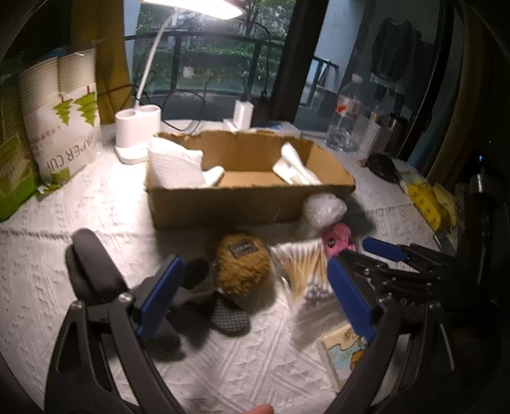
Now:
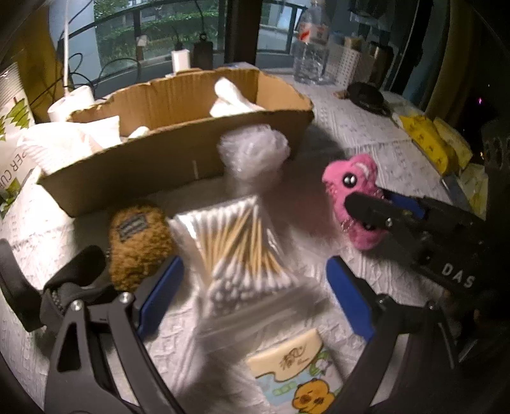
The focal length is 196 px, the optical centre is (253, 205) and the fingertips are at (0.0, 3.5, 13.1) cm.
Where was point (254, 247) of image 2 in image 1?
[323, 269]
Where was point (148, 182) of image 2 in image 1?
[236, 217]
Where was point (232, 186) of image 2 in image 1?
[304, 230]
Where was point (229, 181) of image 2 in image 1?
[301, 227]
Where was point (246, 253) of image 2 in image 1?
[321, 271]
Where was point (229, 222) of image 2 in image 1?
[311, 252]
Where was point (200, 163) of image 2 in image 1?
[282, 211]
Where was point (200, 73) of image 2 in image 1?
[273, 135]
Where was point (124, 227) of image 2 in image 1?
[235, 247]
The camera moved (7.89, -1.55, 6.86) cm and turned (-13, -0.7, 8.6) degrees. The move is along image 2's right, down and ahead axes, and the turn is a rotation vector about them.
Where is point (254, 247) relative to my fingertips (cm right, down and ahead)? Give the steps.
In image 1: (323, 269)
Lens distortion: too large to triangulate
Depth ≈ 11.9 cm
Right of the camera = (x − centre x) × depth ÷ focal length = (254 − 253) × 11.9 ÷ 196 = 0.1 cm
Down from the camera = (y − centre y) × depth ÷ focal length = (247 − 205) × 11.9 ÷ 196 = 2.6 cm
Offset = (right, down, depth) − fingertips = (0.1, 2.6, 11.9) − (0.0, 3.5, 13.1) = (0.1, -0.9, -1.2) cm
Between the fingers? maybe
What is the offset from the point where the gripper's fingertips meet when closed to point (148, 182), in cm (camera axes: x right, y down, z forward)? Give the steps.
In image 1: (236, 217)
Lens distortion: too large to triangulate
Depth ≈ 15.1 cm
Right of the camera ≈ -9.1 cm
Down from the camera ≈ -2.0 cm
Offset = (right, down, depth) − fingertips = (-9.1, -2.0, 15.1) − (0.0, 3.5, 13.1) = (-9.1, -5.5, 2.0) cm
Between the fingers? no
